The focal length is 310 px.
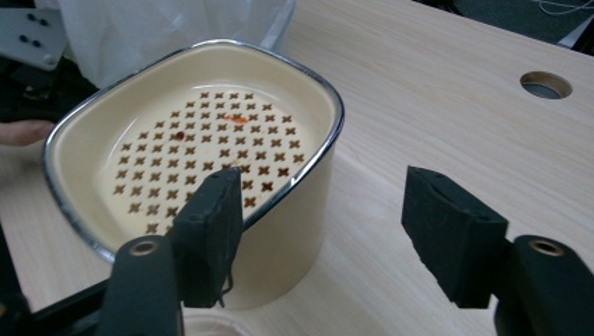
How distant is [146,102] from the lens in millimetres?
206

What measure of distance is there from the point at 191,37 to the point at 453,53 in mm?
328

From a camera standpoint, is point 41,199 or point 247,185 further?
point 41,199

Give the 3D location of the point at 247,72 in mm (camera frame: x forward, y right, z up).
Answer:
(213, -34, 68)

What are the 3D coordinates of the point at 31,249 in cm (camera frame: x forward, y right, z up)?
(27.0, -23.6, -7.3)

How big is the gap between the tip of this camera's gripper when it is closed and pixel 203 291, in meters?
0.06

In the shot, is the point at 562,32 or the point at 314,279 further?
the point at 562,32

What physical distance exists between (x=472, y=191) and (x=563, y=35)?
1.68m

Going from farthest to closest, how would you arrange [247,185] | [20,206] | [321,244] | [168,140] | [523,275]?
1. [20,206]
2. [321,244]
3. [168,140]
4. [247,185]
5. [523,275]

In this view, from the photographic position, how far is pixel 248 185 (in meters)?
0.17

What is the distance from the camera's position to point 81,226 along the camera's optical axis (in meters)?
0.13

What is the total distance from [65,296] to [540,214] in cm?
39.3

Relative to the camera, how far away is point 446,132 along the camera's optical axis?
12.26 inches

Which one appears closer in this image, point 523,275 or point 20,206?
point 523,275

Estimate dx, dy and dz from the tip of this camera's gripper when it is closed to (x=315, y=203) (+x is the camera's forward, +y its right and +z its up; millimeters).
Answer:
(71, 3, -13)

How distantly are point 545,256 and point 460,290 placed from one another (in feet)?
0.07

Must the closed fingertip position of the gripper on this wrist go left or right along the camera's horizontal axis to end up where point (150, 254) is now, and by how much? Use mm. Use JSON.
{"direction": "left", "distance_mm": 40}

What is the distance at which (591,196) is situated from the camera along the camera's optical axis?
0.26 metres

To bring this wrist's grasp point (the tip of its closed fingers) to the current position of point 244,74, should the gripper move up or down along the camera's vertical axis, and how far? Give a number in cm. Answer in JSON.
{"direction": "up", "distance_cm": 7.5}

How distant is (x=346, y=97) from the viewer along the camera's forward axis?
35.5 cm

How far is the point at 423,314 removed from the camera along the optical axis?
0.21 m

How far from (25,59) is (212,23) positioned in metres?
0.13

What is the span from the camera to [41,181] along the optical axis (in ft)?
1.04

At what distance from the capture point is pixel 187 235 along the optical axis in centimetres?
7.0

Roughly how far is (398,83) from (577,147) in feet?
0.60

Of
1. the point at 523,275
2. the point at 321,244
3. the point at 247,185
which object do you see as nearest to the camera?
the point at 523,275

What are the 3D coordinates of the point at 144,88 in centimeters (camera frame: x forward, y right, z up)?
(20.3, -10.1, 5.4)
